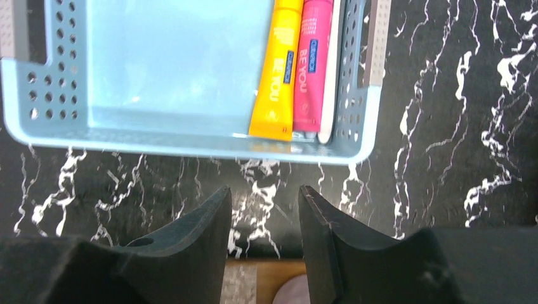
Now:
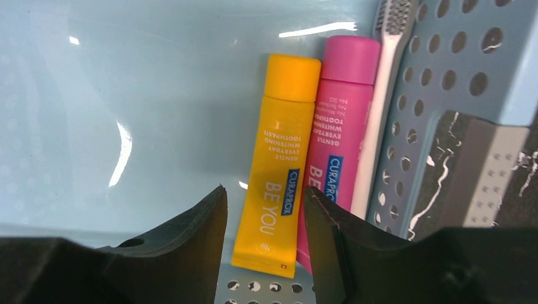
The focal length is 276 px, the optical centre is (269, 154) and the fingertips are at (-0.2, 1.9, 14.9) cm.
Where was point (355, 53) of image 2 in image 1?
out of view
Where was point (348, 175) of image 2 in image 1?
[322, 53]
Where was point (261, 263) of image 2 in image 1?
[269, 130]
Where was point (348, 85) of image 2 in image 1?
[319, 1]
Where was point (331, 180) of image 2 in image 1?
[312, 54]
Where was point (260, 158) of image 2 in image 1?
[271, 44]
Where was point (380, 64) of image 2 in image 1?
out of view
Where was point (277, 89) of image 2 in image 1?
[281, 1]
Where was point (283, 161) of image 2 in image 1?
[284, 45]
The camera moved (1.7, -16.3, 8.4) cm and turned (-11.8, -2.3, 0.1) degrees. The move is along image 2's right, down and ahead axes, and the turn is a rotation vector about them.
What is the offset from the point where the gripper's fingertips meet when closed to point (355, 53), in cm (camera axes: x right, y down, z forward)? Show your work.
In image 1: out of view, so can't triangulate
Estimated depth ≈ 13.4 cm
Right of the camera = (x − centre x) × depth / focal length = (355 − 269) × 13.4 / 276 = 4.2 cm
Down from the camera = (y − centre y) × depth / focal length = (53 − 154) × 13.4 / 276 = -4.9 cm
Offset = (right, down, depth) − fingertips = (4.2, -4.9, 13.4) − (-0.2, 1.9, 14.9) = (4.4, -6.8, -1.5) cm
Would closing now pinch that exact spot? no
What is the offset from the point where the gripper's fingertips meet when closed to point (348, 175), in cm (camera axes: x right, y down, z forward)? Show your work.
In image 1: (322, 53)
Lens distortion: small
Corrected for the turn = (322, 53) rotated by (11.8, 2.3, -0.1) degrees = (340, -19)
Parallax in y = -19 − 175 = -194 px
Pixels from centre = -19 − 154 = -173 px
Depth = (focal length × move down − pixels from centre × move ahead) / parallax = (276 × (-16.3) − (-173) × 8.4) / (-194) = (-4498.8 − (-1453.2)) / (-194) = -3045.6 / (-194) = 15.7 cm
Right of the camera = (x − centre x) × depth / focal length = (348 − 269) × 15.7 / 276 = 4.5 cm
Down from the camera = (y − centre y) × depth / focal length = (175 − 154) × 15.7 / 276 = 1.2 cm
Offset = (right, down, depth) − fingertips = (4.5, 1.2, 15.7) − (-0.2, 1.9, 14.9) = (4.7, -0.7, 0.8) cm
Would closing now pinch that exact spot? maybe
